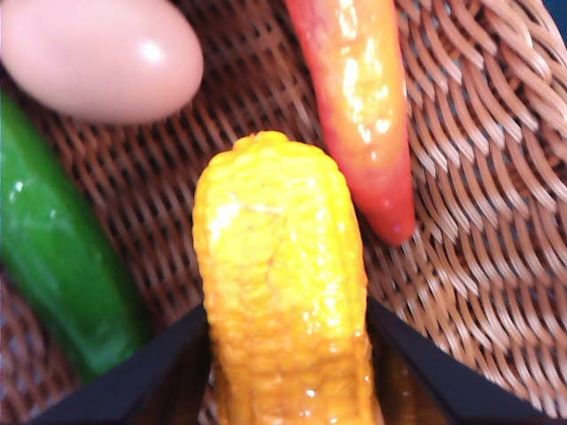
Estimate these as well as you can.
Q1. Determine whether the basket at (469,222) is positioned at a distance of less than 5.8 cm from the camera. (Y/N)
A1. N

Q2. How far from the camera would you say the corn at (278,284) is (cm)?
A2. 8.8 cm

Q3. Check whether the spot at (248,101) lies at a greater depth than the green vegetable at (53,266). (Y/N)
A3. Y

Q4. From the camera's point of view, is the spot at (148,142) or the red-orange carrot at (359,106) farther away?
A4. the spot at (148,142)

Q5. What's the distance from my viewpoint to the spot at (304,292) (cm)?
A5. 8.8 cm

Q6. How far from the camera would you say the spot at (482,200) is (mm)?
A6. 123 mm

